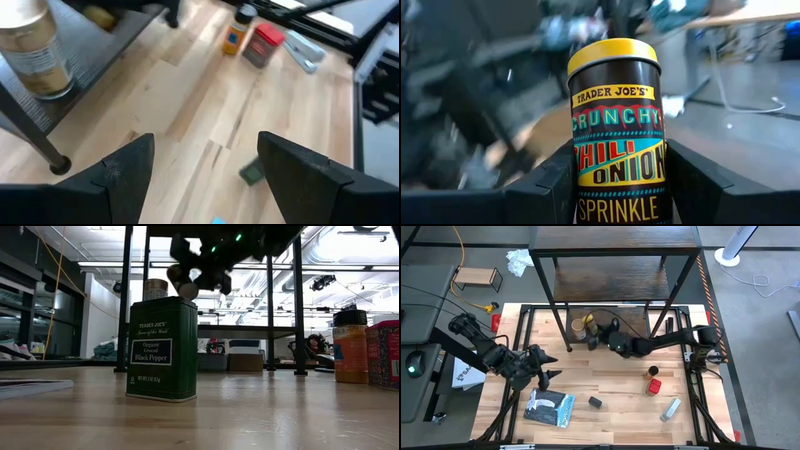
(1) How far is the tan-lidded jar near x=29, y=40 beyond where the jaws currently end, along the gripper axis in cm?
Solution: 11.4
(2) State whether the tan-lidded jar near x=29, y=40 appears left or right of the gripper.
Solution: left
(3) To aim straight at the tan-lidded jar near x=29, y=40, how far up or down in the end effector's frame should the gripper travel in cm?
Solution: 4.1 up
